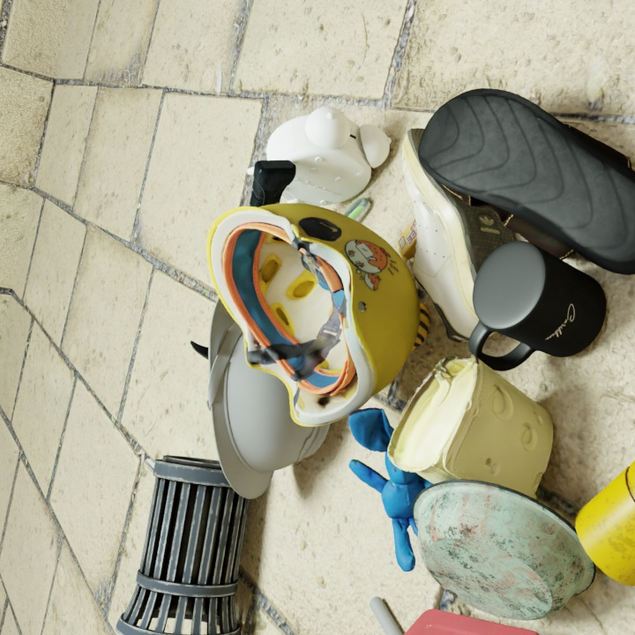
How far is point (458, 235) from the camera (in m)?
0.78
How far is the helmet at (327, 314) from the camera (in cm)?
82.9
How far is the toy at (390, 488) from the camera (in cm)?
81.6
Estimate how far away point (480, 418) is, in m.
0.66
